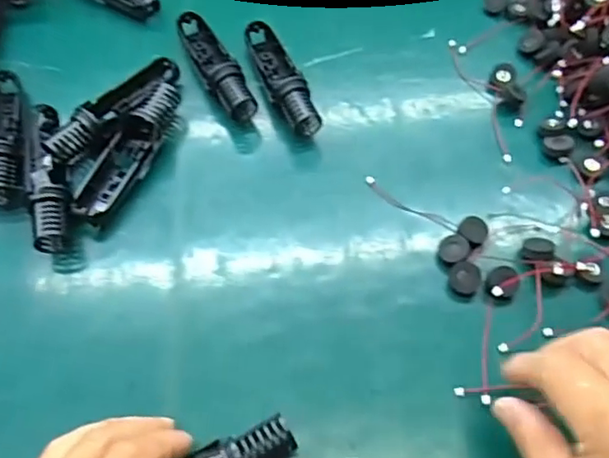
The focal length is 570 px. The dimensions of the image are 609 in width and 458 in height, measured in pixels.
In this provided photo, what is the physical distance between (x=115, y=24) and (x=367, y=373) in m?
0.377

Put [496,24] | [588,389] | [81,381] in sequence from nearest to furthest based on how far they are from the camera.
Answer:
[588,389]
[81,381]
[496,24]

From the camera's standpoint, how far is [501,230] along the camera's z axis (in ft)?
1.349

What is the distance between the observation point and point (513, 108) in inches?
18.15

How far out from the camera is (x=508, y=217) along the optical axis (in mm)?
416

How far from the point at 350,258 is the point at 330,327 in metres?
0.052

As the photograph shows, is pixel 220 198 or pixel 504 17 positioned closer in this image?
pixel 220 198

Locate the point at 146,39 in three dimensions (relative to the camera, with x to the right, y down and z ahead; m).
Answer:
(-0.140, -0.167, 0.506)

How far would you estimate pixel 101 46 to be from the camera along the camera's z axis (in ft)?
1.635

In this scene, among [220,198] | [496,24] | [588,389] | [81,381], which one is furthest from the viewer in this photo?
[496,24]

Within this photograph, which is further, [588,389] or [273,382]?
[273,382]

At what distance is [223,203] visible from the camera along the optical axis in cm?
41.8

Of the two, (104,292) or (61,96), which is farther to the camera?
(61,96)

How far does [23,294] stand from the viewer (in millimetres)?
377

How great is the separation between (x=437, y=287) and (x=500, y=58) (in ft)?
0.736

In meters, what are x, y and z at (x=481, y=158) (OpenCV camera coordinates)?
(0.135, -0.054, 0.438)

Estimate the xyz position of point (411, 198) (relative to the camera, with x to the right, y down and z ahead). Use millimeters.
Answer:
(80, -22, 424)

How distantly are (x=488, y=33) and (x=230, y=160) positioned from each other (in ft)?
0.840

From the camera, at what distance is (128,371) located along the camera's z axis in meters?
0.359

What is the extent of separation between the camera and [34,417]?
344mm

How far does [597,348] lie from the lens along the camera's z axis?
0.279 metres

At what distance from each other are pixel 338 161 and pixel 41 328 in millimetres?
239

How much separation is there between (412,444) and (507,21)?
372 millimetres
